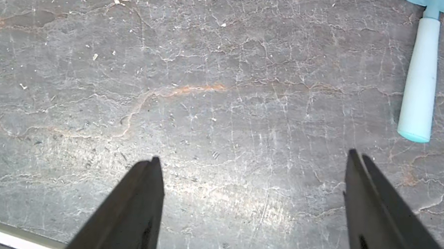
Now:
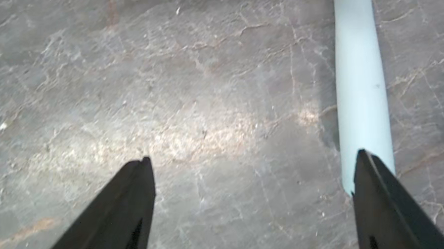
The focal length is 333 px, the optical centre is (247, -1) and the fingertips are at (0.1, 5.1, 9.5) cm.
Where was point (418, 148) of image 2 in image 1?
[442, 142]
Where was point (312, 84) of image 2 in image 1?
[391, 74]
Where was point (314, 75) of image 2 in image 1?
[393, 70]
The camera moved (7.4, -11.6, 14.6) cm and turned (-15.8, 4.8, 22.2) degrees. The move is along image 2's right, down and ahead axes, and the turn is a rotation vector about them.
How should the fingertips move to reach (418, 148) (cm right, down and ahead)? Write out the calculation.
In image 1: (442, 142)
Lens distortion: small
Without the rotation = (442, 142) rotated by (15.8, -4.8, -22.2) degrees = (418, -29)
Parallax in y = -29 - 148 = -177 px
Pixels from centre = -29 - (-1) = -28 px
Depth = (focal length * move down - pixels from centre * move ahead) / parallax = (333 * (-11.6) - (-28) * 14.6) / (-177) = (-3862.8 - (-408.8)) / (-177) = -3454 / (-177) = 19.5 cm
Right of the camera: about 10.0 cm
Down from the camera: about 8.2 cm
From the fingertips = (right, down, depth) - fingertips = (10.0, 8.2, 19.5) - (0.1, 5.1, 9.5) = (9.9, 3.1, 10.0) cm
Between the fingers? no
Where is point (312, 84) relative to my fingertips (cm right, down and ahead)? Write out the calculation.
In image 1: (391, 74)
Lens distortion: small
Without the rotation = (391, 74) rotated by (15.8, -4.8, -22.2) degrees = (359, -70)
Parallax in y = -70 - 84 = -154 px
Pixels from centre = -70 - (-1) = -69 px
Depth = (focal length * move down - pixels from centre * move ahead) / parallax = (333 * (-11.6) - (-69) * 14.6) / (-154) = (-3862.8 - (-1007.4)) / (-154) = -2855.4 / (-154) = 18.5 cm
Right of the camera: about 3.6 cm
Down from the camera: about 4.4 cm
From the fingertips = (right, down, depth) - fingertips = (3.6, 4.4, 18.5) - (0.1, 5.1, 9.5) = (3.5, -0.7, 9.0) cm
Between the fingers? no
